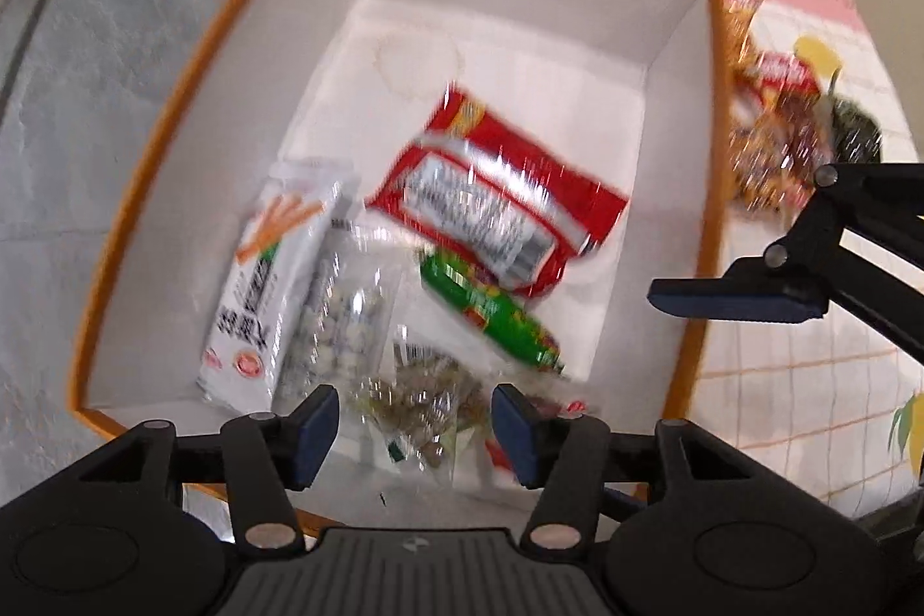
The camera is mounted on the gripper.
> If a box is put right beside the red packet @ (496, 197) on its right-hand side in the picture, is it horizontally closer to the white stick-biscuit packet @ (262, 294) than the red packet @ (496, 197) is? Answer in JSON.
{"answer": "no"}
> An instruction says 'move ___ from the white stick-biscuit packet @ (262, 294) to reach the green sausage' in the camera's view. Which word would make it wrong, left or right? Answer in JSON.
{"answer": "left"}
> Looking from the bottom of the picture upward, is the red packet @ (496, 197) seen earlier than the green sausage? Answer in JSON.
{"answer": "no"}
